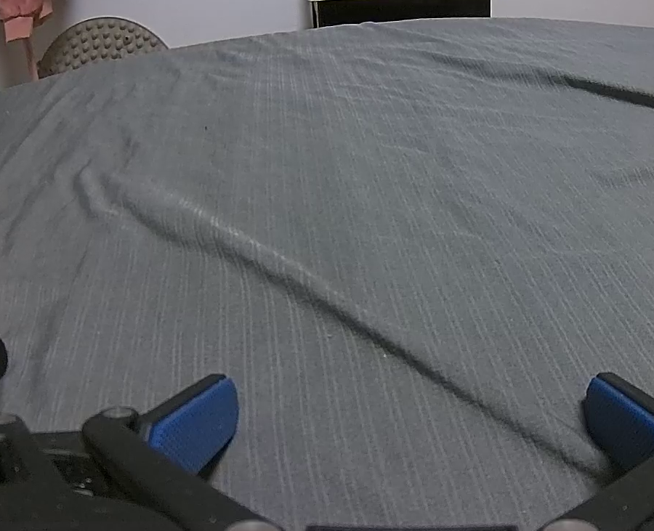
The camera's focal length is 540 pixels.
Is the distance from the camera to the surface at 89,70 greater than the distance to the surface at 219,454? Answer in JSON. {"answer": true}
Quick one: depth of the surface at 448,177 in cm? Answer in JSON. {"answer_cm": 22.2}
From where the camera sits, does the surface at 62,279 lie nearer than the surface at 17,120? Answer in JSON. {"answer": true}
How far into the scene is the surface at 190,194, counting from the camera in cm? Answer in JSON. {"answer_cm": 23.7}
what is distance of the surface at 580,116 to the camera
Use cm. Answer in JSON. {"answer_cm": 26.2}
